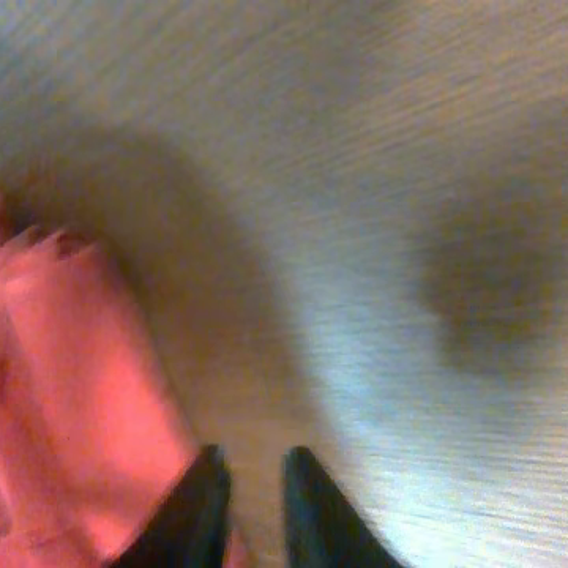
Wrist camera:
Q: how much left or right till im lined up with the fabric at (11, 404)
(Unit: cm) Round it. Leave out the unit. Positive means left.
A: +6
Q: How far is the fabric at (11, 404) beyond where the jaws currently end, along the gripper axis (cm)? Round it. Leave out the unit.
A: 4
